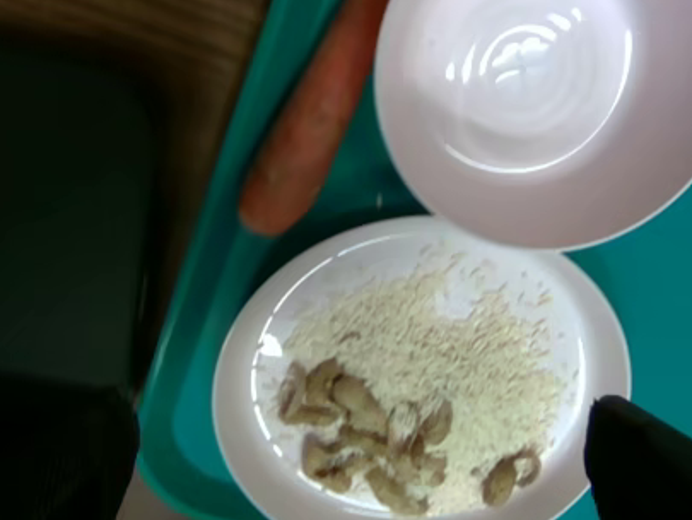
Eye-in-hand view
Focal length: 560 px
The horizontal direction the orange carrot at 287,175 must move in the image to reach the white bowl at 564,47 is right.
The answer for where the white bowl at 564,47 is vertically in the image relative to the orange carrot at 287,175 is up.
